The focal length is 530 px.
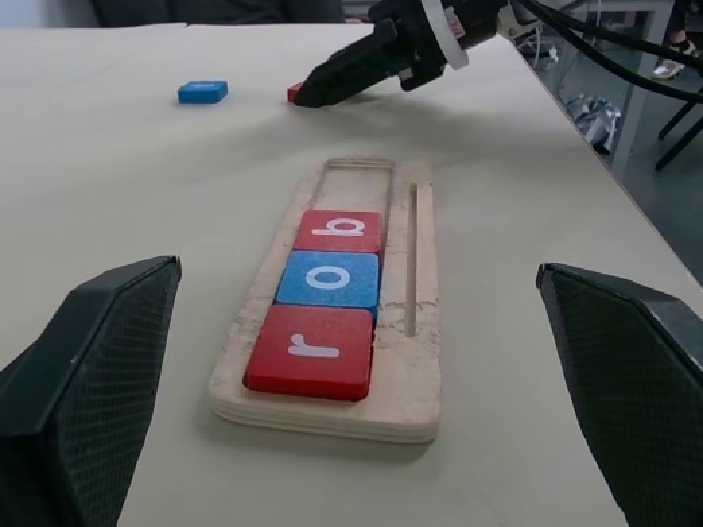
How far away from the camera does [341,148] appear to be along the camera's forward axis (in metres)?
0.280

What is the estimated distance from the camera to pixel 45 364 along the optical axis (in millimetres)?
60

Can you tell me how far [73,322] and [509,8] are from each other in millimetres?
296

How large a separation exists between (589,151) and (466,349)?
16.7cm

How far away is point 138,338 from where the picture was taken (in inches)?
3.08

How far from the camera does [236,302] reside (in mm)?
171

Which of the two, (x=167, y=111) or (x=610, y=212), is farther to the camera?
(x=167, y=111)

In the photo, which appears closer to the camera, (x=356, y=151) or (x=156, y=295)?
(x=156, y=295)

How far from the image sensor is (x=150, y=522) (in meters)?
0.103

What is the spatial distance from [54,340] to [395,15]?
0.294m

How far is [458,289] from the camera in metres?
0.176

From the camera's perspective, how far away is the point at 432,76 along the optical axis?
0.324 metres

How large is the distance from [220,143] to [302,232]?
0.130 m

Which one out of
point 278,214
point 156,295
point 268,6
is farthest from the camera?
point 268,6

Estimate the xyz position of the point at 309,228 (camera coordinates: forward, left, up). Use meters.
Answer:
(0.190, 0.015, 0.012)

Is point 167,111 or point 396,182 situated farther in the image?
point 167,111

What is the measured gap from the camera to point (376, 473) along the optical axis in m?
0.120

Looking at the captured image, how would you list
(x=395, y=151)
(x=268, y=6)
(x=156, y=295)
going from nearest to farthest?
(x=156, y=295)
(x=395, y=151)
(x=268, y=6)

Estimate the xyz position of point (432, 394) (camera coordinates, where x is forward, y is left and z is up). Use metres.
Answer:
(0.130, -0.019, -0.031)

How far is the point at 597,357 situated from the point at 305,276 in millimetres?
96

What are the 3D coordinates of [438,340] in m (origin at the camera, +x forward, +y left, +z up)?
(0.146, -0.023, -0.021)

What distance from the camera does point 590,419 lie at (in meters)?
0.087
